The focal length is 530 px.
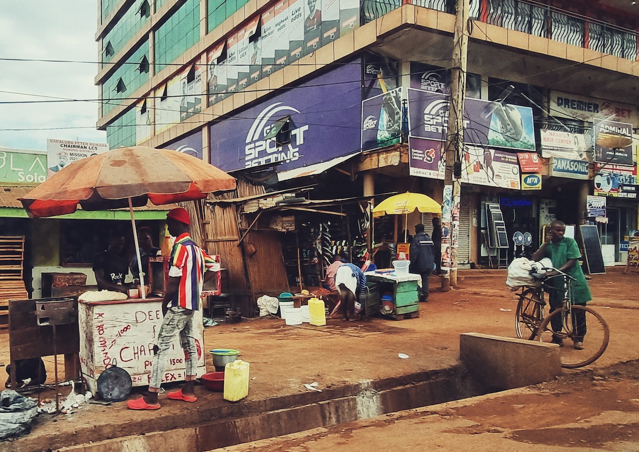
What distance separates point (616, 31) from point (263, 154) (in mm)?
14749

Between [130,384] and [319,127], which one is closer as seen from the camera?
[130,384]

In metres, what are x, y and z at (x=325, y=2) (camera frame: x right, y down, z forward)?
(0.19, -7.55, 17.81)

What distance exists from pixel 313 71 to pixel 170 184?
1378cm

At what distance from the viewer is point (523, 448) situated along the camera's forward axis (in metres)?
4.11

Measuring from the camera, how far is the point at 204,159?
2619 centimetres

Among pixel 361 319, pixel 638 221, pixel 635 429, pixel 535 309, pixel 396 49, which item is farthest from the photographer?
pixel 638 221

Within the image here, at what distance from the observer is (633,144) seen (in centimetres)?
2088

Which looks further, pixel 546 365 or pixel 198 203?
pixel 198 203

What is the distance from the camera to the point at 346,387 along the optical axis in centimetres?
595

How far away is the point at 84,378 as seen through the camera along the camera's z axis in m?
5.66

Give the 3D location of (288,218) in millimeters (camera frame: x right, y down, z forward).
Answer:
(-694, -163, 11945)

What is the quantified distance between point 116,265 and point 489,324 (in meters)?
6.51

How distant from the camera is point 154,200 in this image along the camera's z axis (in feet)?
22.4

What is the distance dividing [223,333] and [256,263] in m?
2.61

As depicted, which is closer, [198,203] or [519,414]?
[519,414]

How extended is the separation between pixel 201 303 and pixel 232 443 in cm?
138

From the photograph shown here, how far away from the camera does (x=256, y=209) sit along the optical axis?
1141cm

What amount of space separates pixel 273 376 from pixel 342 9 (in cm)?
1393

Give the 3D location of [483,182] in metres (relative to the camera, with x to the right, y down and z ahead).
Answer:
(5.15, -1.38, 16.52)

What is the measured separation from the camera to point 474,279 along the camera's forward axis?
16734mm

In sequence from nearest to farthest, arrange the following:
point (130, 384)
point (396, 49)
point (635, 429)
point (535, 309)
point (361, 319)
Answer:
point (635, 429) < point (130, 384) < point (535, 309) < point (361, 319) < point (396, 49)

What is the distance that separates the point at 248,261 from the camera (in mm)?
12055
